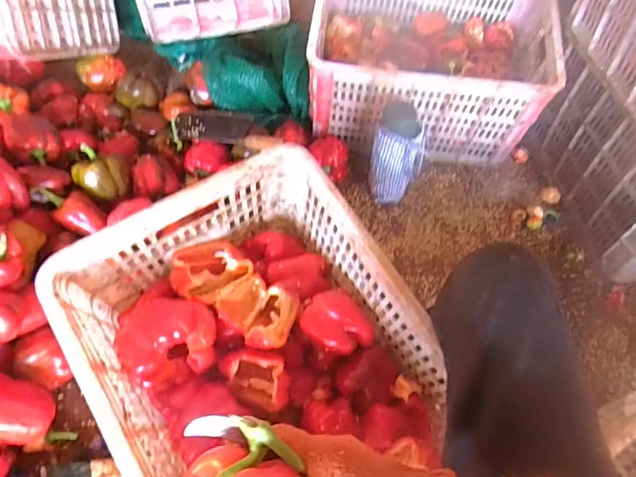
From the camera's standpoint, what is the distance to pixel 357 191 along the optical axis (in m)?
1.075

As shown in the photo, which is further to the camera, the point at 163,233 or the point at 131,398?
the point at 163,233

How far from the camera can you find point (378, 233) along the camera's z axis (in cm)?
101.3

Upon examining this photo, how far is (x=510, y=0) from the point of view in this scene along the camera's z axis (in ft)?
3.521

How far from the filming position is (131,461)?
0.461 meters

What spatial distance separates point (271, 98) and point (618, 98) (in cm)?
72.0

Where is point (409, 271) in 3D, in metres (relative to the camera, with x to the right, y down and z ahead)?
(0.198, 0.072, 0.958)

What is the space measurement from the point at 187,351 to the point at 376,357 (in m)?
0.264

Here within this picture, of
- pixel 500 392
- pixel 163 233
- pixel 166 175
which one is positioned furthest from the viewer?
pixel 166 175

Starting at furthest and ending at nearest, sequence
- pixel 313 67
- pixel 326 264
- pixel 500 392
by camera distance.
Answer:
1. pixel 313 67
2. pixel 326 264
3. pixel 500 392

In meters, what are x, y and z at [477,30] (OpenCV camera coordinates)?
(0.387, -0.504, 1.072)

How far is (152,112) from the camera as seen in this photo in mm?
1141

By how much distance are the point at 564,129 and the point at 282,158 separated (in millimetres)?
734

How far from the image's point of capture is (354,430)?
59.5cm

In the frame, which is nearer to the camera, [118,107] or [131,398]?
[131,398]

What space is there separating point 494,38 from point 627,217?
51.8 cm

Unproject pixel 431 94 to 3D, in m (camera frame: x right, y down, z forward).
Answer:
(0.234, -0.294, 0.912)

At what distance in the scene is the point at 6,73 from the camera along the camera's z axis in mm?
1115

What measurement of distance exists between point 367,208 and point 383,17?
19.39 inches

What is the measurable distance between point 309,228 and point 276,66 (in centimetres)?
60.5

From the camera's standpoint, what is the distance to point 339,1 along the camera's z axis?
3.709ft

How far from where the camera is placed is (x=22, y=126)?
93.1cm

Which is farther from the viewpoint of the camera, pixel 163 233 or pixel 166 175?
pixel 166 175
